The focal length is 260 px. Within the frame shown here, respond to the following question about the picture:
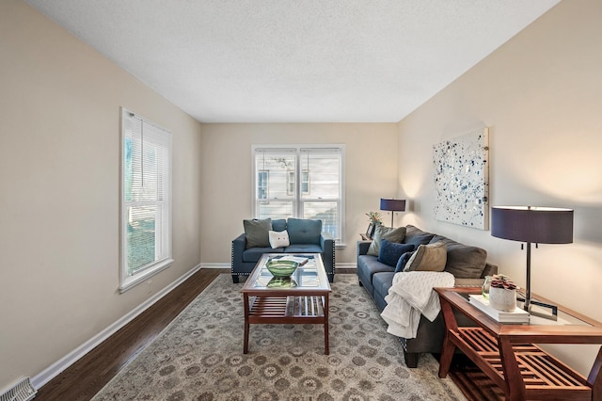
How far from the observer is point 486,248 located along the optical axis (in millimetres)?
2479

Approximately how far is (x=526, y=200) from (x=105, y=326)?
3.90 m

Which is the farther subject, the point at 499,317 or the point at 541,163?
the point at 541,163

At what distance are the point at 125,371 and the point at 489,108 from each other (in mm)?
3841

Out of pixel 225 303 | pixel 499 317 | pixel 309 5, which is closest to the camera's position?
pixel 499 317

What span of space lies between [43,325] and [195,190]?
2914 mm

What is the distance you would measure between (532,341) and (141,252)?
3603 mm

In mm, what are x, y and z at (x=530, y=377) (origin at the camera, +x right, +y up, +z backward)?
(1398, -1078, -1566)

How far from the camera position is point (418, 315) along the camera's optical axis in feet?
6.62

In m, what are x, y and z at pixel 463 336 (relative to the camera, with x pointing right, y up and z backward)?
(1.19, -1.00, -1.89)

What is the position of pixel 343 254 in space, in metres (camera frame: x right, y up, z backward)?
(0.80, -1.01, -4.80)

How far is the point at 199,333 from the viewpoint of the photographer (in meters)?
2.52

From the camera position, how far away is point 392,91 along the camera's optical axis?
131 inches

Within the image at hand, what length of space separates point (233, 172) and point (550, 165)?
4274mm

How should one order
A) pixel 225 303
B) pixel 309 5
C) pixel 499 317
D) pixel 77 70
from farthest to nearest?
1. pixel 225 303
2. pixel 77 70
3. pixel 309 5
4. pixel 499 317

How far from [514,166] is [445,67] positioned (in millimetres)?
1231

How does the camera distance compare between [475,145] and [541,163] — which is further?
[475,145]

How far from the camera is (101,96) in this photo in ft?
7.99

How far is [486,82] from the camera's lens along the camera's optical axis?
245 cm

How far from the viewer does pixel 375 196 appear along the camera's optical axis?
15.8 feet

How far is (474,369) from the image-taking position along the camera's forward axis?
2.03 m

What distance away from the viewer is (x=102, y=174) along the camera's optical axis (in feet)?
8.09

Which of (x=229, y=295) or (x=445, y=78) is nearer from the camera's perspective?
(x=445, y=78)
